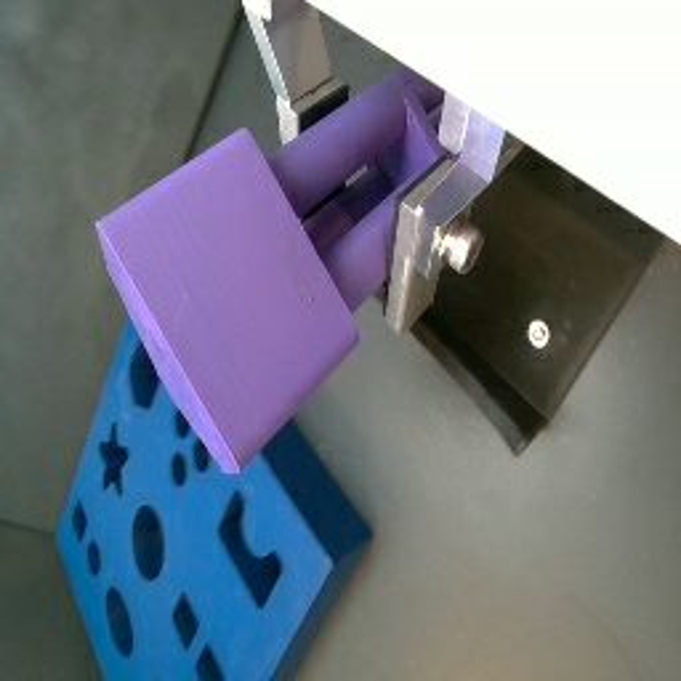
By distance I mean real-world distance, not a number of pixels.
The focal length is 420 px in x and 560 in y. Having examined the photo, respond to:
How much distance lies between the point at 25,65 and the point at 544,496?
44.2 cm

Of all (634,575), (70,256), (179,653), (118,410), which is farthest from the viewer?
(70,256)

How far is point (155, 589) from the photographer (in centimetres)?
31.1

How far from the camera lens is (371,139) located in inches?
5.41

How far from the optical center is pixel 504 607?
0.738 feet

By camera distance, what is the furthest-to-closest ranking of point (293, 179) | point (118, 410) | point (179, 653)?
point (118, 410), point (179, 653), point (293, 179)

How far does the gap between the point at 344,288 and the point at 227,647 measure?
228 mm

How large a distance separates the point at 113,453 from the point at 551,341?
0.349m

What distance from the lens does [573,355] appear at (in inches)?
8.05

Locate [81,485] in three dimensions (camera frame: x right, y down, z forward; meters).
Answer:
(-0.229, 0.097, 0.376)

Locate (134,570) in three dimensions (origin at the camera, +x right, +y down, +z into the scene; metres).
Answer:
(-0.157, 0.135, 0.327)

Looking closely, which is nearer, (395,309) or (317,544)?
(395,309)

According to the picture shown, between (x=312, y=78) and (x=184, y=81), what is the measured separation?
0.263 meters

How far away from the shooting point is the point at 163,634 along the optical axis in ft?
1.000

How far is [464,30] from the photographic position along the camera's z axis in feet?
0.236

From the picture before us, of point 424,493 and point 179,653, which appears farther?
point 179,653

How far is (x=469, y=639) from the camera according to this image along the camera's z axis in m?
0.234

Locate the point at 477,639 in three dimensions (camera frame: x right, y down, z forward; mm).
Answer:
(82, 125, 232)

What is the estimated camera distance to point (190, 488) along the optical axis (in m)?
0.293

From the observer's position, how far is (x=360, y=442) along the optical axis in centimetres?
27.7

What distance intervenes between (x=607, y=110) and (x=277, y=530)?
0.230 m

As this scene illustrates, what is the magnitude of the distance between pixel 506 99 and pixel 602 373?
6.80 inches

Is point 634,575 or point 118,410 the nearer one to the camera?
point 634,575
